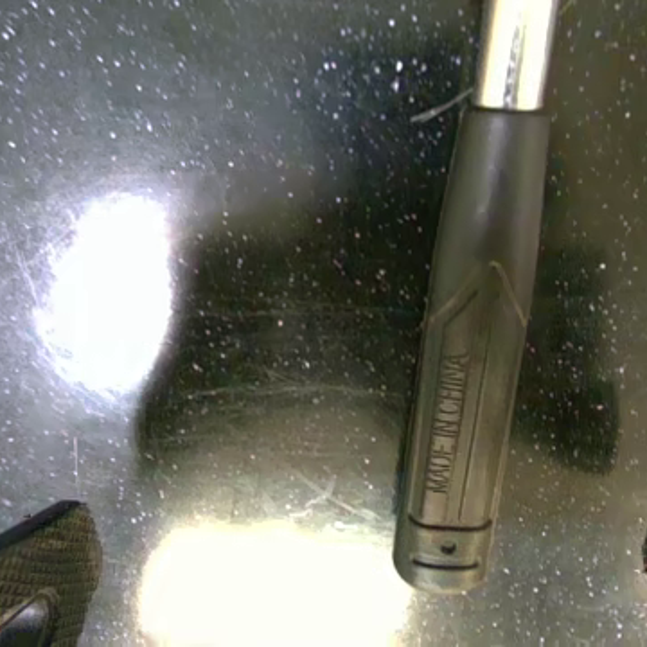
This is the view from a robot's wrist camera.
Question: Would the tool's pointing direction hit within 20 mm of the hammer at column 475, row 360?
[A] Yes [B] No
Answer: B

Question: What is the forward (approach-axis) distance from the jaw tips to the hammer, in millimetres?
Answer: 6 mm.

